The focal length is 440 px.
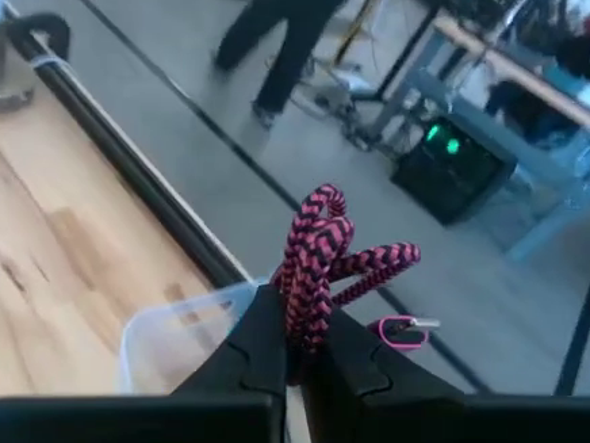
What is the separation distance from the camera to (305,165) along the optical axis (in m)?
2.53

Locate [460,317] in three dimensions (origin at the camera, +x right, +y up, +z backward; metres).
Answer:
(0.771, -0.453, -2.149)

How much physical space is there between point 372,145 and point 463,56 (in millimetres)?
766

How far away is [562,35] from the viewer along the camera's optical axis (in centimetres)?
264.6

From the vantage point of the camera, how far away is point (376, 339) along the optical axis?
0.258 feet

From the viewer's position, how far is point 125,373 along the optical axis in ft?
0.78

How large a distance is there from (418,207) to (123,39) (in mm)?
2096

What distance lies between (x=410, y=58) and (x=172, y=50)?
1711 millimetres

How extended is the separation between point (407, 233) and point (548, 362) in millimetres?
893

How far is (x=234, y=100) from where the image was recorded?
2.74m

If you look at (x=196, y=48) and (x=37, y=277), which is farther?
(x=196, y=48)

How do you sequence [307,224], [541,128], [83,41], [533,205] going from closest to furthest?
[307,224] → [83,41] → [541,128] → [533,205]

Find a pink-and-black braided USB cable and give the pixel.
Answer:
(318, 249)

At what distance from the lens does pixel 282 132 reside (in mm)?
2715

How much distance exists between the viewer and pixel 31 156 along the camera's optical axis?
1.348ft

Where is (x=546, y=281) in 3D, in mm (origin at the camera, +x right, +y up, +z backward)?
(1526, -367, -2855)

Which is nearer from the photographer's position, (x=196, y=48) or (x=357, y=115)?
(x=196, y=48)

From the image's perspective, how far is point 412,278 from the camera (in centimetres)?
220.3
